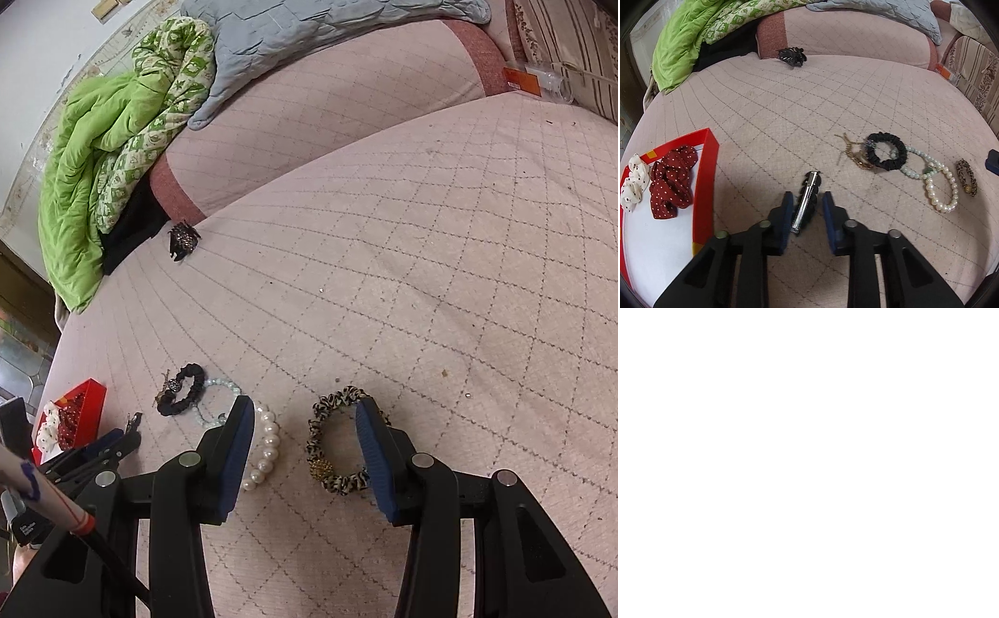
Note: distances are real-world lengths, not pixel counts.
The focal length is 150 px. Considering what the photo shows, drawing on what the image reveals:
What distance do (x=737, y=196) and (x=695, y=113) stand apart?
21.4 cm

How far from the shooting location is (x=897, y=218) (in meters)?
0.11

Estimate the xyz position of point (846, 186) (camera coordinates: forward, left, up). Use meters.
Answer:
(0.134, -0.037, -0.026)

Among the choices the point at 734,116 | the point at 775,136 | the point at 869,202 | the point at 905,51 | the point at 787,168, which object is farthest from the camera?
the point at 905,51

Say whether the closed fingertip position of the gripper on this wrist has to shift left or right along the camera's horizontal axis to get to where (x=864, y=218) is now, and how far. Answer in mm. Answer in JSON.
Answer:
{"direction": "right", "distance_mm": 50}

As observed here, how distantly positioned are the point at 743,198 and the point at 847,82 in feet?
0.84

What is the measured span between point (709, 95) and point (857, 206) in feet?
1.10

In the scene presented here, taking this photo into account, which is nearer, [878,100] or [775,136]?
[775,136]

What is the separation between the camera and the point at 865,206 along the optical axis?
0.12m

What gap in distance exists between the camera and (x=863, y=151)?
6.09 inches

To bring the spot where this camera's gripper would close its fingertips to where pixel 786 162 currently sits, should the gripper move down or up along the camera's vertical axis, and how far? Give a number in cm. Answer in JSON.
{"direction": "up", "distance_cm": 3.1}

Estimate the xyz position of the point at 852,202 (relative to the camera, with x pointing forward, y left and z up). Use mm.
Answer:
(125, -41, -39)

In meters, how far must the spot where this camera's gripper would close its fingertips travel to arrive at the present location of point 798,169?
0.03

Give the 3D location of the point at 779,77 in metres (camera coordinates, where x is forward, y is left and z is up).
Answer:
(0.258, 0.058, 0.163)

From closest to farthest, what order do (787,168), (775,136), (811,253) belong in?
(811,253)
(787,168)
(775,136)

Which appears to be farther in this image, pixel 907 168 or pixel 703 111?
pixel 703 111

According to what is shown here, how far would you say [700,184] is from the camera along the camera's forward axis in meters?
0.10

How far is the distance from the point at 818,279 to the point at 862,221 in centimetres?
6.3

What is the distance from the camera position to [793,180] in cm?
13.8

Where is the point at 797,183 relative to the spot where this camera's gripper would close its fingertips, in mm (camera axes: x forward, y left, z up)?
(5, 10, 11)

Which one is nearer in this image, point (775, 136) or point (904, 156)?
point (904, 156)

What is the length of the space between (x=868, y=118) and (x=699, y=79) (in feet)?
1.51

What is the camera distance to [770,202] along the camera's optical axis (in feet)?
0.41

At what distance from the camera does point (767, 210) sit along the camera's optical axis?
0.397 feet

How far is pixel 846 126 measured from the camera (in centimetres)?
17.6

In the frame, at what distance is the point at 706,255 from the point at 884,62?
21.67 inches

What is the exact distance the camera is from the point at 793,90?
0.740ft
